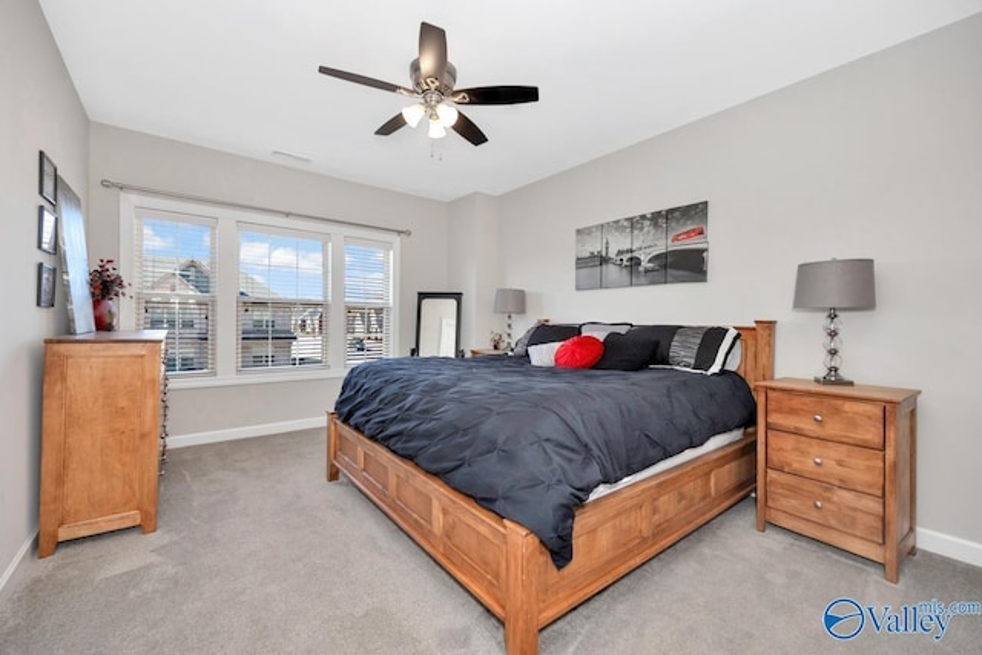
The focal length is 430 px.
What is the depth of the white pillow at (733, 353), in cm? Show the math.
Opposite edges: (739, 340), (729, 371)
True size ≈ 22.4 cm
Size in the image = sqrt((739 - 729)^2 + (371 - 340)^2) = 33 px
Depth = focal length * true size / size in the image = 430 * 22.4 / 33 = 291.9 cm
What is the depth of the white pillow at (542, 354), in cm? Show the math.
Opposite edges: (526, 349), (557, 349)
True size ≈ 23.5 cm
Size in the image = 557 - 526 = 31 px
Depth = focal length * true size / size in the image = 430 * 23.5 / 31 = 326.0 cm
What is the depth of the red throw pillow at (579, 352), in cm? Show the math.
Opposite edges: (555, 352), (603, 352)
True size ≈ 34.7 cm
Size in the image = 603 - 555 = 48 px
Depth = focal length * true size / size in the image = 430 * 34.7 / 48 = 310.9 cm
